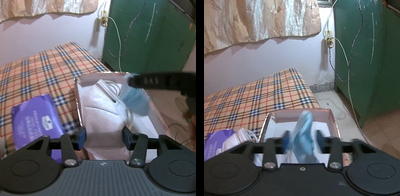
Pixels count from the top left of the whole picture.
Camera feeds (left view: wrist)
Looking at the spot at pixel (132, 169) and the glossy purple packet at pixel (35, 119), what sits nearer the lens is the spot at pixel (132, 169).
From the lens, the white mask at pixel (103, 114) is about 14 centimeters away.
Between the plaid cloth at pixel (29, 72) and the spot at pixel (96, 118), the lens is nearest to the spot at pixel (96, 118).
Between the plaid cloth at pixel (29, 72) and the glossy purple packet at pixel (35, 119), the distance is 31 centimeters.
In terms of distance to the camera, between the spot at pixel (15, 109) and the spot at pixel (142, 126) the larger belongs to the spot at pixel (142, 126).
Measured from the camera, the spot at pixel (93, 92) is 16 centimeters away.
From where the picture was taken, the spot at pixel (63, 22) is about 79 centimeters away.
